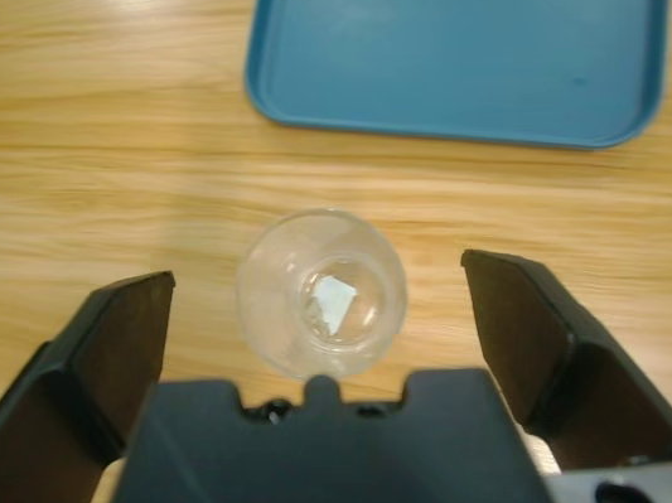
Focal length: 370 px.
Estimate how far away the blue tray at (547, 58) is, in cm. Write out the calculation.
Actual size ≈ 24.4 cm
Edges: (249, 59), (663, 59)
Apparent size = 663 − 249 = 414 px
Depth = focal length × actual size / apparent size = 370 × 24.4 / 414 = 21.8 cm
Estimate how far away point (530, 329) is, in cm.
8.8
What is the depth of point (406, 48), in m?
0.23
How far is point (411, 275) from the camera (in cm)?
22.7
